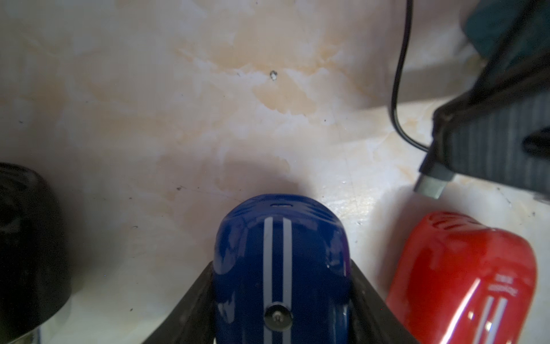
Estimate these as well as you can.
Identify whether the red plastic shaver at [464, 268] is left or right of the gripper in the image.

Right.

